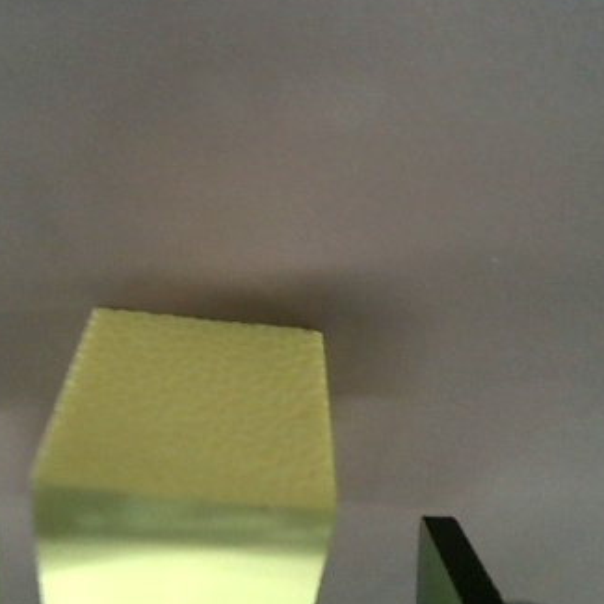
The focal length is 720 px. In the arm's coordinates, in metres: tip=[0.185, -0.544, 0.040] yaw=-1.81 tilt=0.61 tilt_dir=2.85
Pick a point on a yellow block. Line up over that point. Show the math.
Yellow block: pixel (194, 474)
Where the gripper would land: (207, 549)
Gap right in the image ≈ 0.000 m
Gap up in the image ≈ 0.035 m
Image right, in the arm's axes = (cos(yaw), sin(yaw)) = (cos(-1.81), sin(-1.81)) = (-0.237, -0.972)
Image up, in the arm's axes = (-sin(yaw), cos(yaw)) = (0.972, -0.237)
Move = gap right * image right + gap up * image up = 0.000 * (-0.237, -0.972) + 0.035 * (0.972, -0.237) = (0.034, -0.008) m
New position = tip + move = (0.185, -0.544) + (0.034, -0.008) = (0.219, -0.552) m
Distance to move = sqrt(0.034^2 + (-0.008)^2) = 0.035 m
Lined up before moving (within 0.02 m)? 0.035 >= 0.02, so no
